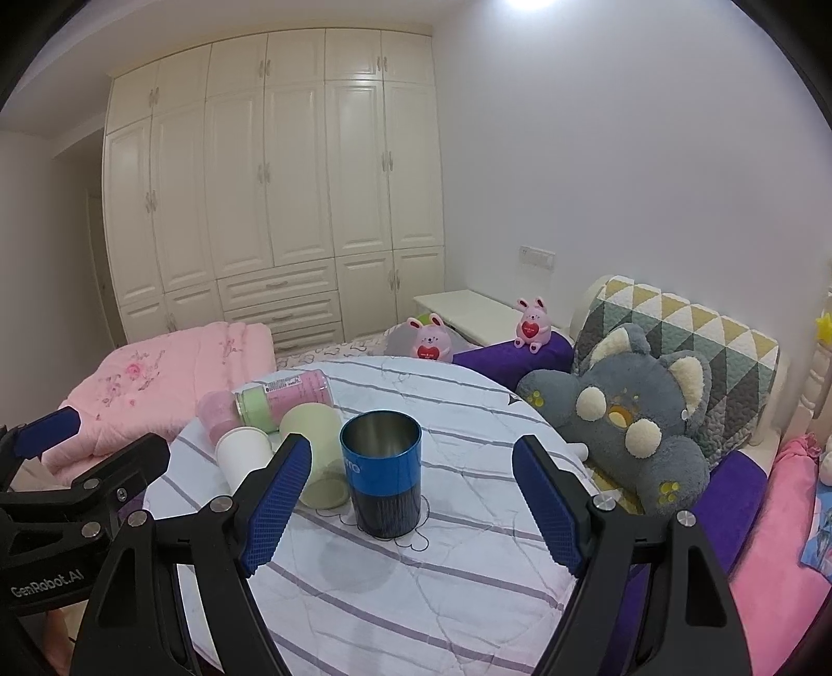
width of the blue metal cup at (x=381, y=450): 6.0 centimeters
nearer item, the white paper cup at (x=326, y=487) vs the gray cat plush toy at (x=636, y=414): the white paper cup
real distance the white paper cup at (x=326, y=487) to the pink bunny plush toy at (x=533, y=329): 82.2 centimeters
